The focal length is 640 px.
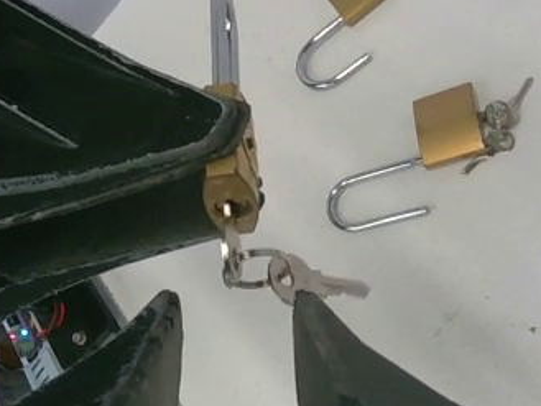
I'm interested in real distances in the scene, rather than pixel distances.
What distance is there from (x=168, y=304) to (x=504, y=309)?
1.124 ft

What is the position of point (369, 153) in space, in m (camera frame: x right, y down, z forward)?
(0.079, -0.039, 0.519)

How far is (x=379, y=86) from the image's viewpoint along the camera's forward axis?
0.538 m

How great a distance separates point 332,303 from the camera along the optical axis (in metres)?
0.487

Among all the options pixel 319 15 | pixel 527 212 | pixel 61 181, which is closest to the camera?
pixel 61 181

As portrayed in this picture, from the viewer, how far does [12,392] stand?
2.069 feet

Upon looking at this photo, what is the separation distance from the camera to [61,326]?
0.617 meters

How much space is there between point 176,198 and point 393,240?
0.335m

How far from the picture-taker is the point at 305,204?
532 millimetres

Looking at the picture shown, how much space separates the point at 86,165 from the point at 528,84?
16.05 inches

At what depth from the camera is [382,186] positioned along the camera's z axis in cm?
50.2

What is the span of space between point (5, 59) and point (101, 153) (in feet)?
0.143

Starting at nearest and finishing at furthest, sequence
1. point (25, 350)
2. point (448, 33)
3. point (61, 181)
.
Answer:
point (61, 181)
point (448, 33)
point (25, 350)

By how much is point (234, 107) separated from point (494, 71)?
0.398 m

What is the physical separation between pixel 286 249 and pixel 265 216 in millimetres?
39

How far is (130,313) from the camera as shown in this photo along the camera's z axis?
0.584 metres

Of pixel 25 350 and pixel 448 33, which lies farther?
pixel 25 350

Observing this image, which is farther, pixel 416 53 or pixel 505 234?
pixel 416 53

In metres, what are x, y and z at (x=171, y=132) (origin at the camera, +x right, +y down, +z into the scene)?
(-0.022, -0.016, 0.144)

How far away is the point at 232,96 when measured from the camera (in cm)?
15.0

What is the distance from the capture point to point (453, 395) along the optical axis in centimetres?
42.0

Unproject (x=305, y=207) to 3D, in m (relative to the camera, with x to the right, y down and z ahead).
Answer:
(0.028, 0.004, 0.531)

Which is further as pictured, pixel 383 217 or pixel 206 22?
pixel 206 22
